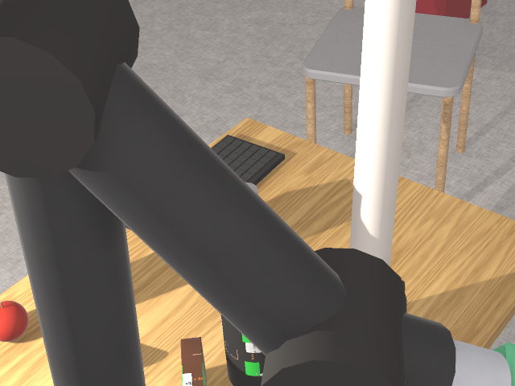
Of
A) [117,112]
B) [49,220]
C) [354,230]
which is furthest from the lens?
[354,230]

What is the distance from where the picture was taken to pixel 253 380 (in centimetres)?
109.6

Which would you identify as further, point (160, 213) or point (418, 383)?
point (418, 383)

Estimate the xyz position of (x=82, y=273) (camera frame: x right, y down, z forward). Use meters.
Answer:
(-0.117, 0.054, 0.560)

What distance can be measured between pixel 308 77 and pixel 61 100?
1881 mm

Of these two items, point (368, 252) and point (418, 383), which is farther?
point (368, 252)

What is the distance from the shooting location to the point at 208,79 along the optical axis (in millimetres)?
3197

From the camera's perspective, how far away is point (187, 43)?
3.442 meters

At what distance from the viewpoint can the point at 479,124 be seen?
2.849 m

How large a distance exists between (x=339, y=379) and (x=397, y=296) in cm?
8.7

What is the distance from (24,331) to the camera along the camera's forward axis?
47.57 inches

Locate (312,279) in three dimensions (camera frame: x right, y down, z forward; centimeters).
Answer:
(3.4, 5.4, 52.2)

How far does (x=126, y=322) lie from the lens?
2.020ft

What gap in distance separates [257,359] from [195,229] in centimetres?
60.4

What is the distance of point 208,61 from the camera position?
3.308 meters

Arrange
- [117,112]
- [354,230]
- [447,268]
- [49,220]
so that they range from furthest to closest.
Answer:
[447,268] → [354,230] → [49,220] → [117,112]

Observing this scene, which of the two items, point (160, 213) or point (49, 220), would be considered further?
point (49, 220)

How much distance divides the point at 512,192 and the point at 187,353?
67.28 inches

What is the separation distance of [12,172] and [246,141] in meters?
1.088

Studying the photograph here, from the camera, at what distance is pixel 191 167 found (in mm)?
495

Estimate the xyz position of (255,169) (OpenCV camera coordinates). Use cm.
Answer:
(-0.4, -4.2, 149.1)

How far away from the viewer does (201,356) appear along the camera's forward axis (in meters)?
1.080

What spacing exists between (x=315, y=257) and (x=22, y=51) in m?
0.220
